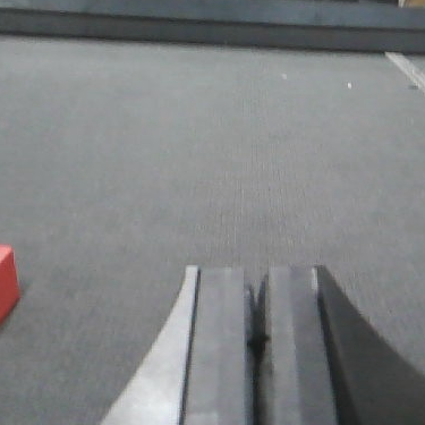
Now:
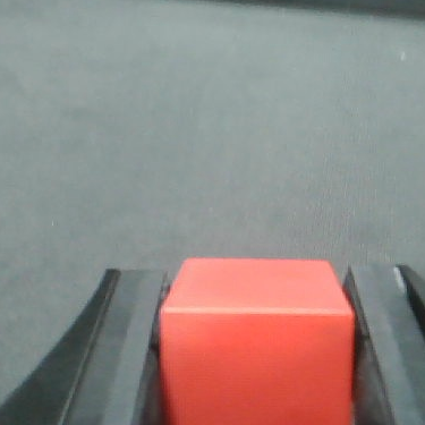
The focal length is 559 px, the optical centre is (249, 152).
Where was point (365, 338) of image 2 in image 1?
on the gripper
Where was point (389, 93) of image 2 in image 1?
[274, 105]
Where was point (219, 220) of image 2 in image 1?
[86, 225]
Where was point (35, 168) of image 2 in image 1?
out of view
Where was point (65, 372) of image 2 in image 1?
on the gripper
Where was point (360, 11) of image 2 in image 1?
[238, 45]
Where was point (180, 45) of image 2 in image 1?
[43, 75]
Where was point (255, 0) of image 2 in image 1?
[128, 39]
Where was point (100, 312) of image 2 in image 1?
on the gripper
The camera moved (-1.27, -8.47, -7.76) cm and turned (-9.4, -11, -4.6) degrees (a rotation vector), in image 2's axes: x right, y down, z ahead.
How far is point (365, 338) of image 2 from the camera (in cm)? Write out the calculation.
Same point in image 1: it moves with the camera, so can't triangulate
Estimated depth ~ 9.7 cm
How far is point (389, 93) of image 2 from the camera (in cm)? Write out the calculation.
Same point in image 1: (274, 105)
Lens distortion: small
Corrected for the turn = (274, 105) rotated by (9.4, 11, 4.6) degrees = (394, 14)
Disparity in y = 14 - 93 = -79 px
Pixels from centre = 14 - 152 = -138 px
Depth = (focal length * move down - pixels from centre * move ahead) / disparity = (559 * (-8.47) - (-138) * (-7.76)) / (-79) = (-4734.73 - 1070.88) / (-79) = -5805.61 / (-79) = 73.5 cm
